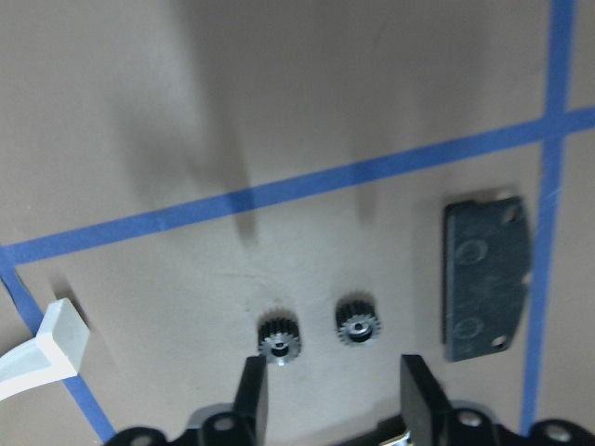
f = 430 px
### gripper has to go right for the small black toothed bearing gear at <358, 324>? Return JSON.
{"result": true}

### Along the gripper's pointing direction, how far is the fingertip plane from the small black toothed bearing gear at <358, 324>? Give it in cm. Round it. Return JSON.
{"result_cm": 6}

